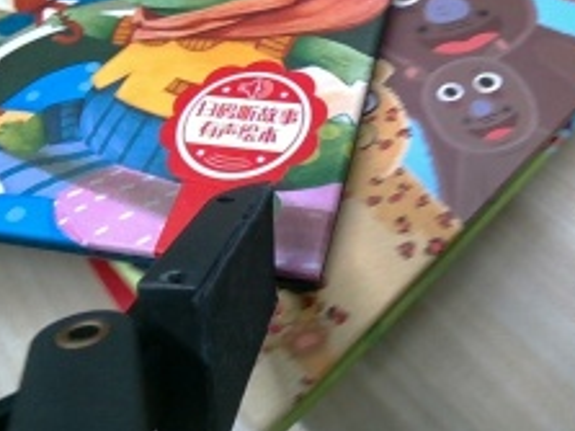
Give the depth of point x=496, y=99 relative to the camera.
Roughly 5.0 in
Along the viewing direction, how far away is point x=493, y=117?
Roughly 4.9 in
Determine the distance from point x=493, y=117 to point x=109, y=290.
Roughly 4.2 in
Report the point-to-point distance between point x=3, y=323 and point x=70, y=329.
Roughly 4.3 in
